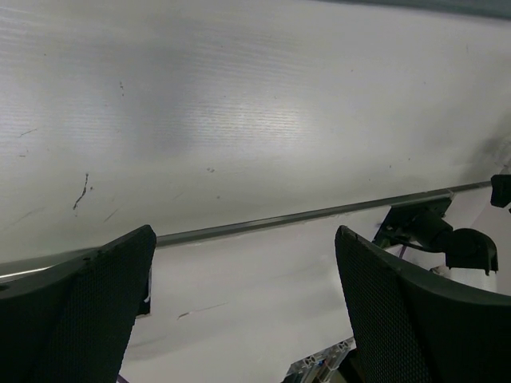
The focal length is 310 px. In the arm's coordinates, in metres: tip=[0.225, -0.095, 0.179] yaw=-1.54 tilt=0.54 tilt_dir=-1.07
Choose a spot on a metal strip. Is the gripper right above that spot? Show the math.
Metal strip: at (13, 270)
Going straight down, the gripper lands at: (157, 108)
Gap right in the image ≈ -0.159 m
Gap up in the image ≈ -0.128 m
Image right, in the arm's axes = (cos(yaw), sin(yaw)) = (cos(-1.54), sin(-1.54)) = (0.031, -1.000)
Image up, in the arm's axes = (-sin(yaw), cos(yaw)) = (1.000, 0.031)
Move = gap right * image right + gap up * image up = -0.159 * (0.031, -1.000) + (-0.128) * (1.000, 0.031) = (-0.133, 0.155) m
Target = tip + move = (0.225, -0.095) + (-0.133, 0.155) = (0.092, 0.060) m
Length of the move = sqrt((-0.133)^2 + 0.155^2) = 0.204 m
Lined up (within 0.02 m)? 0.204 >= 0.02, so no
